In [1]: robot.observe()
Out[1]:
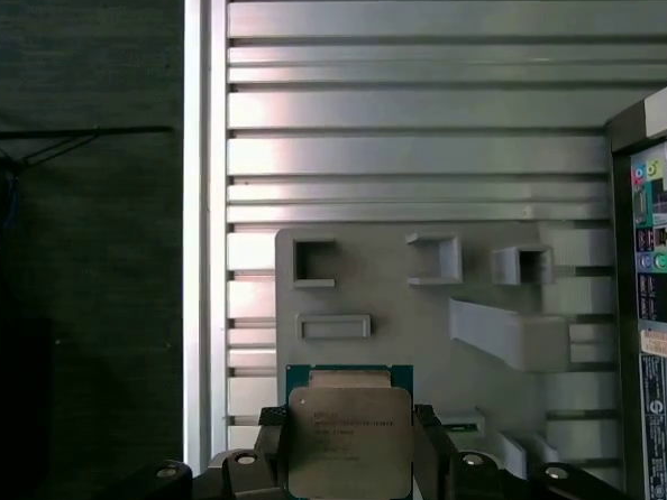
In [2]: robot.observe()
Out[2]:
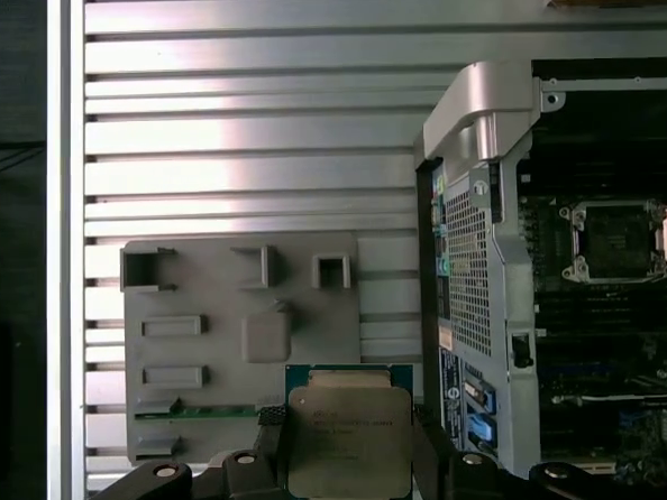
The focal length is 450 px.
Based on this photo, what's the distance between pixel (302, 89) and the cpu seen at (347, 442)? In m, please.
0.358m.
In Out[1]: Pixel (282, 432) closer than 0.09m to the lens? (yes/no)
No.
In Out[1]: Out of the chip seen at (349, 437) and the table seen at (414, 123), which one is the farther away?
The table.
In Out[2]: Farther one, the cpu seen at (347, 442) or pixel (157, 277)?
Pixel (157, 277).
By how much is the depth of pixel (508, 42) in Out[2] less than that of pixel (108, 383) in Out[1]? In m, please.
0.730m.
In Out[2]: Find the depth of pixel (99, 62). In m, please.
0.427m.
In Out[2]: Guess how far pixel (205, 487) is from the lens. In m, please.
0.103m.
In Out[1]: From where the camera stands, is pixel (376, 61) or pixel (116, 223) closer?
Pixel (376, 61).
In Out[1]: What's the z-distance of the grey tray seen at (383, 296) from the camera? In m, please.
0.363m.
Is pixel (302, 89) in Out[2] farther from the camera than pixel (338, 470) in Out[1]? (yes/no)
Yes.
